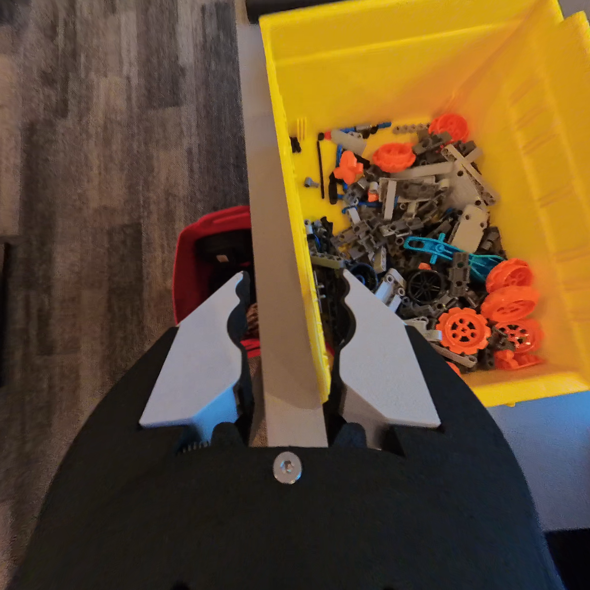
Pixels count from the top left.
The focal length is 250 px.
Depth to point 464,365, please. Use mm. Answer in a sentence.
From the look of it, point 464,365 is 216 millimeters from the camera.

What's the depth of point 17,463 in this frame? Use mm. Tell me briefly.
The range from the camera to point 17,463 is 902 millimeters.

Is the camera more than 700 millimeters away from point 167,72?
yes

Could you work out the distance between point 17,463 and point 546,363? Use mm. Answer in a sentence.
In the real scene, point 17,463 and point 546,363 are separated by 1512 millimeters, point to point.

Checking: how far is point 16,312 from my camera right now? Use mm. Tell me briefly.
The z-distance from the camera to point 16,312 is 971 millimeters.

